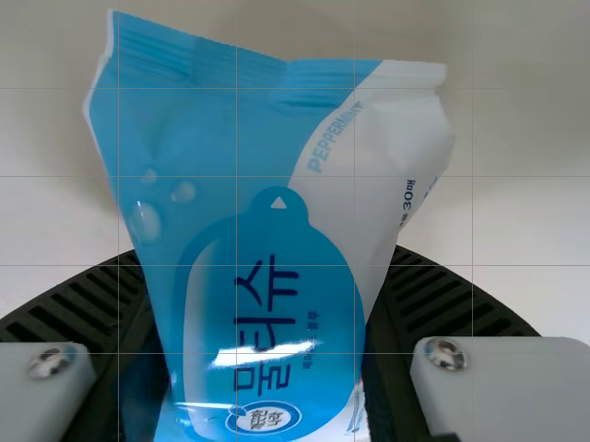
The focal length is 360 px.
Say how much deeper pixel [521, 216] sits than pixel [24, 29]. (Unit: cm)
~7cm
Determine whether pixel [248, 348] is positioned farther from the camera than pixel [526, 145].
No
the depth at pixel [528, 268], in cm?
~18cm
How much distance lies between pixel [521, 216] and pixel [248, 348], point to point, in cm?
~14cm
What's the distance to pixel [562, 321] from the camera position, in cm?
~21cm
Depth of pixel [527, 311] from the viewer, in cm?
~20cm
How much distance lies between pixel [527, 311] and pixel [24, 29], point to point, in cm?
~25cm
